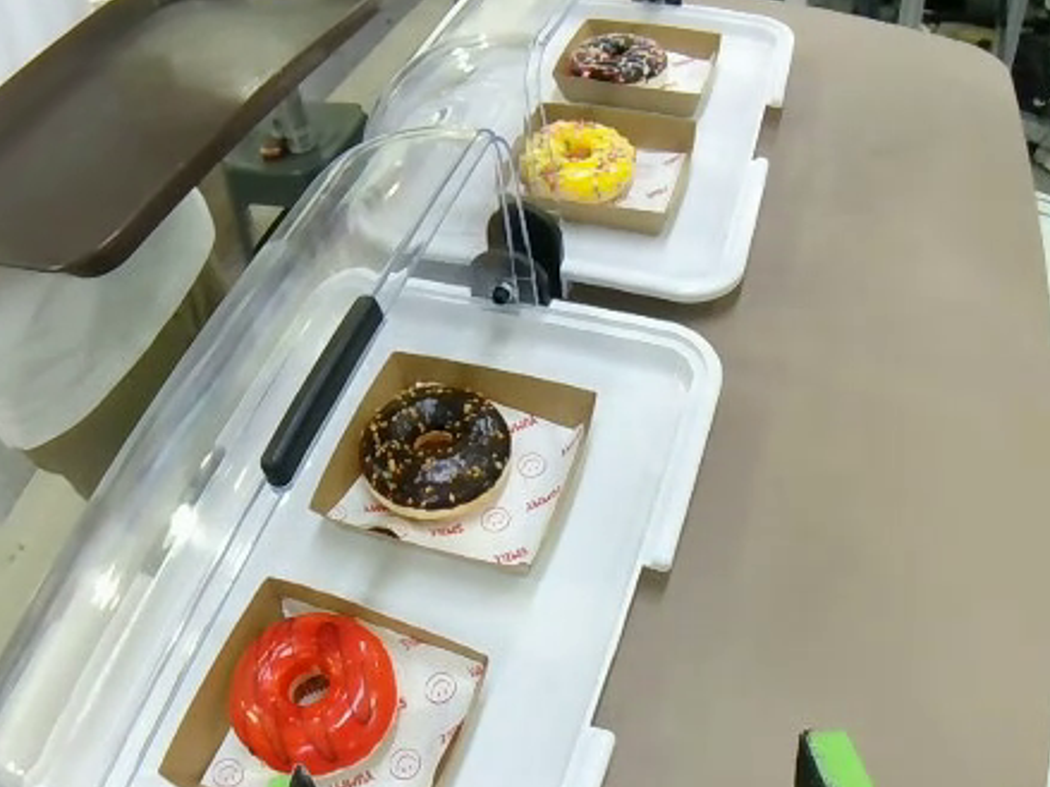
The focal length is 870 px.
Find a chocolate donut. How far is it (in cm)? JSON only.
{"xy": [438, 441], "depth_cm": 52.7}
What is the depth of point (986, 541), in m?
0.48
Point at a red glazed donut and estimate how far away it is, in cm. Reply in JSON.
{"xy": [326, 735], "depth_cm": 43.0}
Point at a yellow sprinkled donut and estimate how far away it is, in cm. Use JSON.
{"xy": [582, 161], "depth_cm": 65.4}
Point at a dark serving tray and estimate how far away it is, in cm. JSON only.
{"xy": [56, 178], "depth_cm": 48.3}
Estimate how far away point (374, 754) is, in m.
0.45
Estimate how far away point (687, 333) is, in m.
0.56
